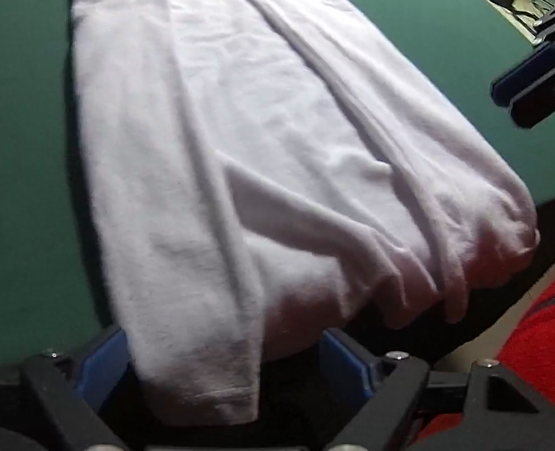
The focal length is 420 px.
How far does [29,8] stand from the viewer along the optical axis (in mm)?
317

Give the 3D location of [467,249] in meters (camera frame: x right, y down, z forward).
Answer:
(0.117, 0.014, 0.237)

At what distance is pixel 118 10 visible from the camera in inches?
11.65

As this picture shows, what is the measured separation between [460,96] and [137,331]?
31.7 centimetres

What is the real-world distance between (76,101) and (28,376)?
9.20 inches

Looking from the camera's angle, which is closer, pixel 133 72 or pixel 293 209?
pixel 293 209

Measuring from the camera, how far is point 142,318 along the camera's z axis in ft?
0.591

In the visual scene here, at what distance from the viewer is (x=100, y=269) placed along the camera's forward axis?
20.2 centimetres

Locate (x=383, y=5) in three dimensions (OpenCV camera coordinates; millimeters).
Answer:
(120, -237, 398)

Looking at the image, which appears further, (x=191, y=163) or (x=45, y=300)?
(x=191, y=163)

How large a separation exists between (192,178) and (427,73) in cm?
24.3

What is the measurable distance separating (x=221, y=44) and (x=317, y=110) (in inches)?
3.82

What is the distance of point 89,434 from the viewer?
0.062m

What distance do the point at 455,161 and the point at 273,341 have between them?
6.77 inches

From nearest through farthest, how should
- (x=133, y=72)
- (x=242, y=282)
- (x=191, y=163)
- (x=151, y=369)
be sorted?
1. (x=151, y=369)
2. (x=242, y=282)
3. (x=191, y=163)
4. (x=133, y=72)

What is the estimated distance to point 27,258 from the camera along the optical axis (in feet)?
0.646

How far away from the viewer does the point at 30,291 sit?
18.9 centimetres

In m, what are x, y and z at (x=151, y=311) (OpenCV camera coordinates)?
(-0.057, 0.039, 0.183)

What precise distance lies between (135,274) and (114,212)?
34mm

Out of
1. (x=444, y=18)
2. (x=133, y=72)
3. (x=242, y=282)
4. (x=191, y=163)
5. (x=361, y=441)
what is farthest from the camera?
(x=444, y=18)

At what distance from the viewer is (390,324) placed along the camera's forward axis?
23.9cm

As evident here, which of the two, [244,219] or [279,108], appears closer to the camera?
[244,219]

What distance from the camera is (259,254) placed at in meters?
0.211
